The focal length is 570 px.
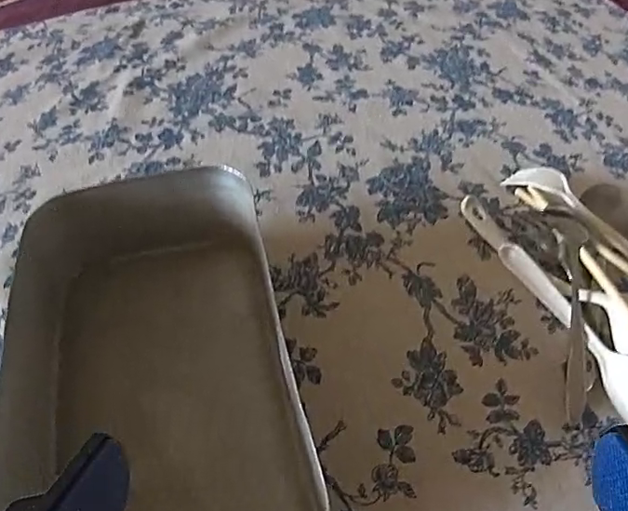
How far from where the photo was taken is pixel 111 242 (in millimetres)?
314

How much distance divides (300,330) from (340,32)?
1.224 ft

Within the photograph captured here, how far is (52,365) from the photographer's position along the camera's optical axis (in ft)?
0.883

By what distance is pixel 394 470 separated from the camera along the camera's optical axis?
0.233 meters

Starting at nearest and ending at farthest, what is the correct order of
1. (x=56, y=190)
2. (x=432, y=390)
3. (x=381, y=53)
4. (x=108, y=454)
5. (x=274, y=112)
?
(x=108, y=454) < (x=432, y=390) < (x=56, y=190) < (x=274, y=112) < (x=381, y=53)

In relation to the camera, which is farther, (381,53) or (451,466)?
(381,53)

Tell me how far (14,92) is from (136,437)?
1.357ft

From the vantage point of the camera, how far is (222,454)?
0.241m

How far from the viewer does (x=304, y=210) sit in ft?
1.162

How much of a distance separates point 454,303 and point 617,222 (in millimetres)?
128

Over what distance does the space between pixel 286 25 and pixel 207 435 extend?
0.452 metres

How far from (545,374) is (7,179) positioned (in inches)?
15.46

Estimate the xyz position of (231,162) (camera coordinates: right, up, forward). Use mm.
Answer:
(-58, 65, 393)

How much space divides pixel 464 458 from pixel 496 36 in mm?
465

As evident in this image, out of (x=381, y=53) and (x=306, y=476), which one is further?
(x=381, y=53)

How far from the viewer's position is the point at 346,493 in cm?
22.6

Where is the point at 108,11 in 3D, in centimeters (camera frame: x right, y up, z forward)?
(-25.9, 30.2, 63.5)

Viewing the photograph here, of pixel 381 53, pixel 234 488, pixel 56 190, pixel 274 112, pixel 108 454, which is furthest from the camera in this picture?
pixel 381 53

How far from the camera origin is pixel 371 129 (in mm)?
418

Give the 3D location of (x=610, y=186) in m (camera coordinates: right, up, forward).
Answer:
(0.195, 0.047, 0.341)

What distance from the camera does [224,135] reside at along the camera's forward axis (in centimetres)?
41.8

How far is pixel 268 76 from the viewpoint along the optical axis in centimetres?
48.4

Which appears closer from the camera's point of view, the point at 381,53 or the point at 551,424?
the point at 551,424
